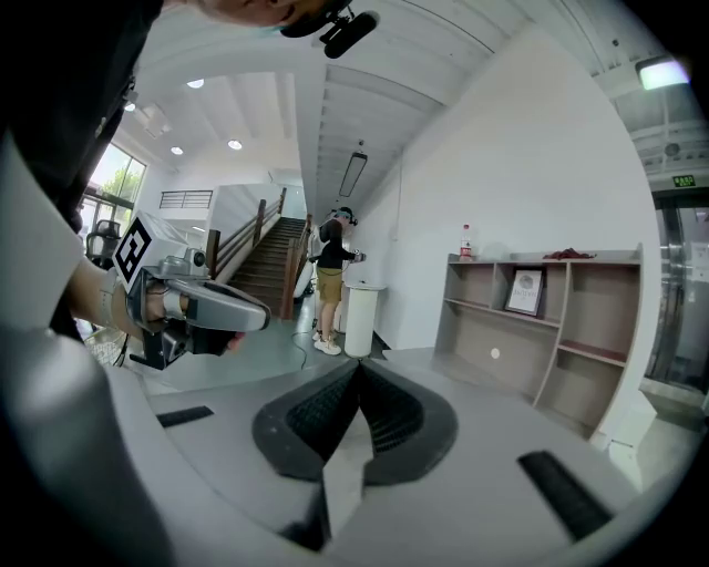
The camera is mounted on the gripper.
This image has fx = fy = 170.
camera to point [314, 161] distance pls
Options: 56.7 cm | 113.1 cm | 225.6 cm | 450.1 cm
225.6 cm
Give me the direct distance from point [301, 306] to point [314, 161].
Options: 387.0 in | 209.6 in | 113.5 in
113.5 in
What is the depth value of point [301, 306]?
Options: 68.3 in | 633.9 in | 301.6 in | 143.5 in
143.5 in
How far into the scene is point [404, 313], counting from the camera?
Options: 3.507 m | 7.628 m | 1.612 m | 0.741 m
1.612 m
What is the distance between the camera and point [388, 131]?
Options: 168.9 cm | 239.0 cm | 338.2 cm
168.9 cm
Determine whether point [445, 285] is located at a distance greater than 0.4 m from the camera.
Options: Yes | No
Yes
